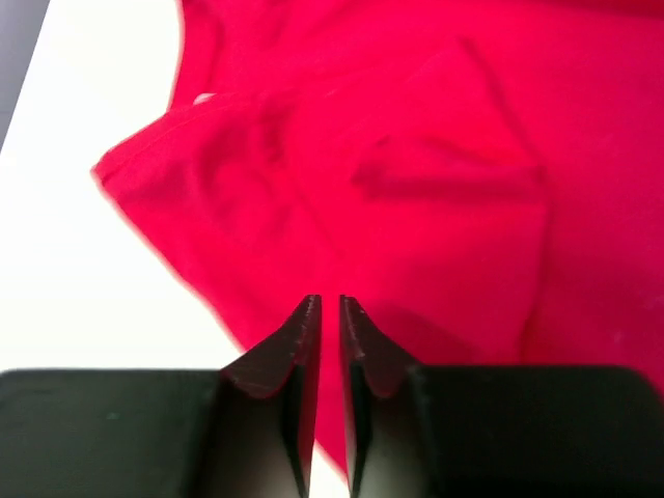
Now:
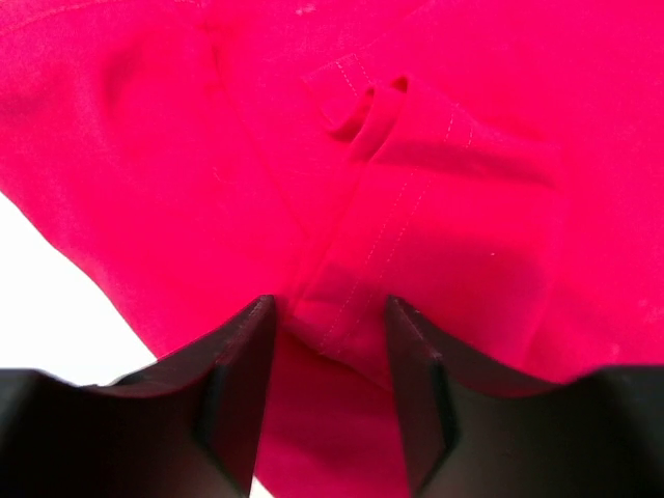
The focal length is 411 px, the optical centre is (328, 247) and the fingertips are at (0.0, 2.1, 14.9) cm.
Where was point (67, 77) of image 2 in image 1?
[180, 170]
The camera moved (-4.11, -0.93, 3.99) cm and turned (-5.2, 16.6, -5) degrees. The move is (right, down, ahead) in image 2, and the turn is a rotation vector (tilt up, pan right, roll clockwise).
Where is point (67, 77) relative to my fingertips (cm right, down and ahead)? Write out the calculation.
Match in image 1: (180, 170)
Lens distortion: small, but the shift is too small to rely on once the turn is undone
Depth ≈ 15.5 cm
Right of the camera ≈ -10.0 cm
Down from the camera ≈ -6.5 cm
Offset = (right, down, depth) - fingertips = (-10.0, -6.5, 15.5) - (0.0, 2.1, 14.9) = (-10.0, -8.6, 0.6) cm
Would the fingertips close on that exact spot? no
